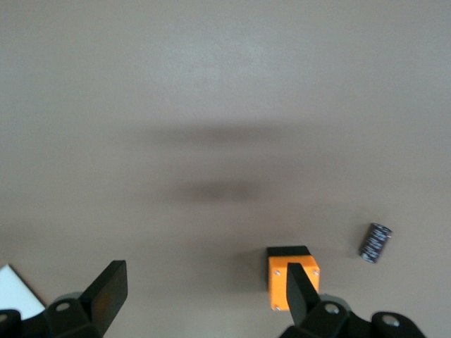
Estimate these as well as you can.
<question>Measure the small black cylinder located at [374, 243] to the orange cube located at [279, 282], straight line. Round it. Say it as you would aloud.</question>
<answer>seventeen centimetres</answer>
<question>Length of the small black cylinder (longest side)? Round it. Say it as you would aloud.</question>
<answer>seven centimetres</answer>
